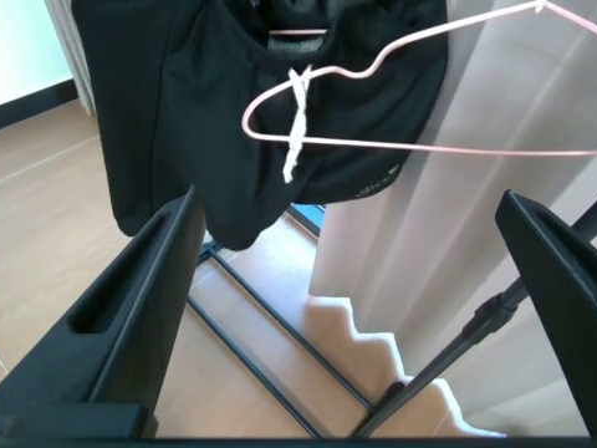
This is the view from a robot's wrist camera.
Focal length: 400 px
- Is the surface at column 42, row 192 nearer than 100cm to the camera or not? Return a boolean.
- False
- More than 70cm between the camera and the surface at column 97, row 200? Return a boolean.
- True
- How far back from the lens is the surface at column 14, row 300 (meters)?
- 1.264m
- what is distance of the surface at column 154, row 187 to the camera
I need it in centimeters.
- 61.4cm
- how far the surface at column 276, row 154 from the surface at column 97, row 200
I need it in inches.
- 46.3in
